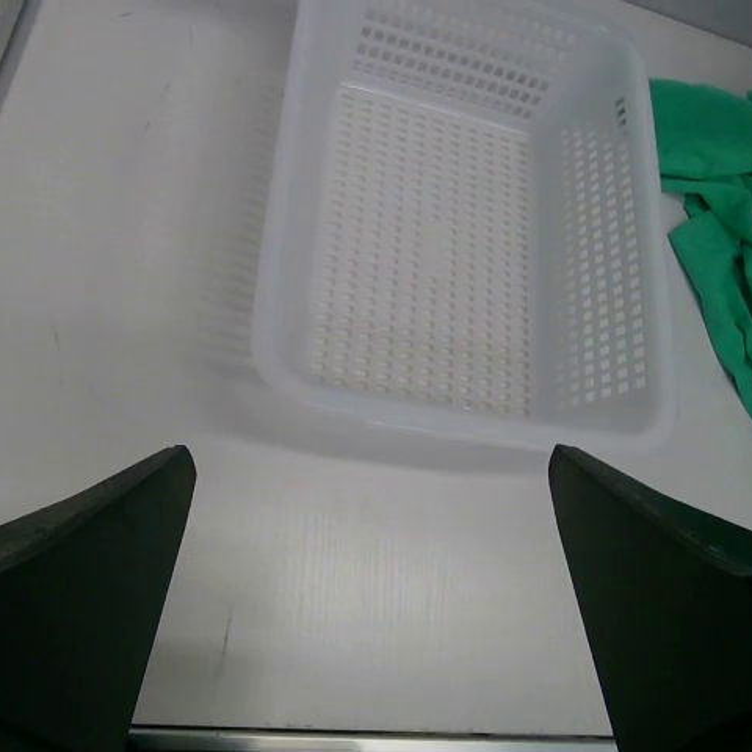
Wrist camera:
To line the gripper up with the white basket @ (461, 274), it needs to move 6.7 centimeters right.
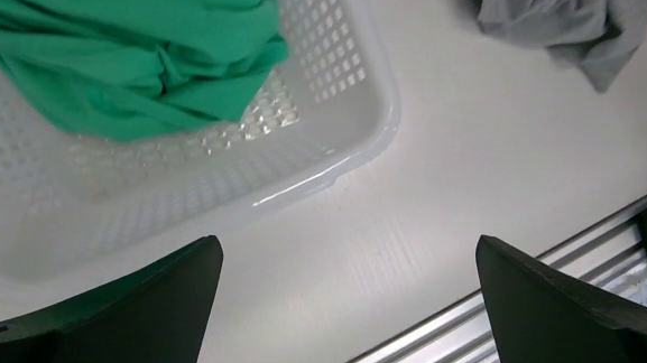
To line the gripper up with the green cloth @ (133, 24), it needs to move 12.8 centimeters left.
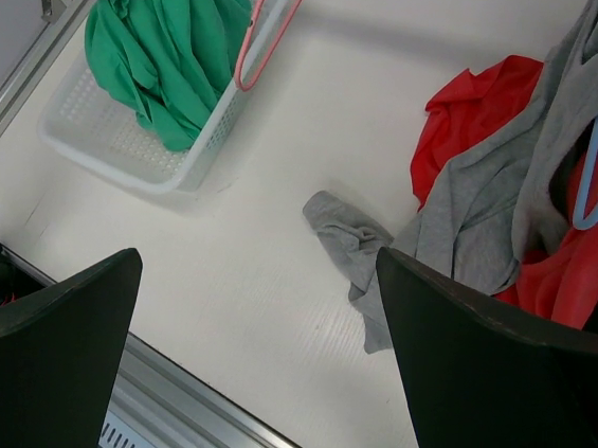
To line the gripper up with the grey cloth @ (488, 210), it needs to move 23.9 centimeters right.
